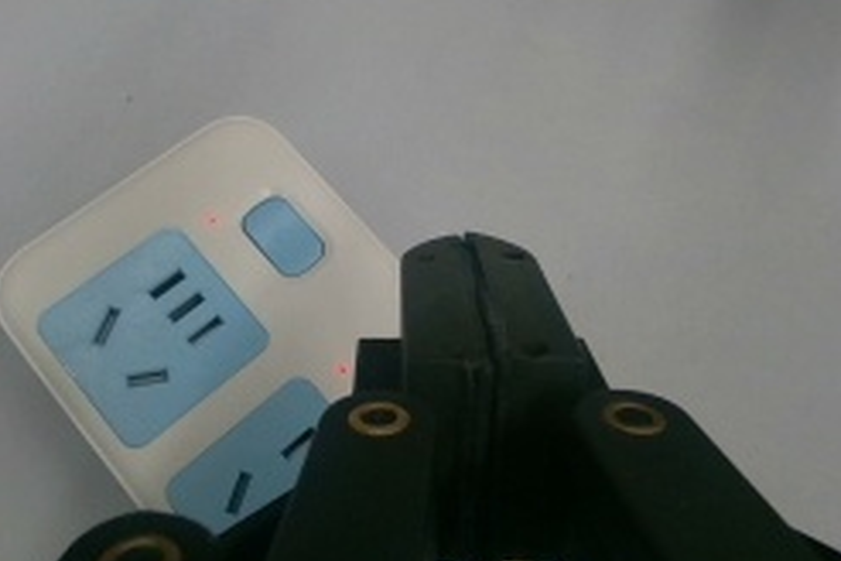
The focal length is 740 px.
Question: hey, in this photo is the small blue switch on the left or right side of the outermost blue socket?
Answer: right

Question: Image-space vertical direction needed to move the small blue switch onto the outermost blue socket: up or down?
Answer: down

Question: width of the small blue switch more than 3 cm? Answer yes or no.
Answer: No.

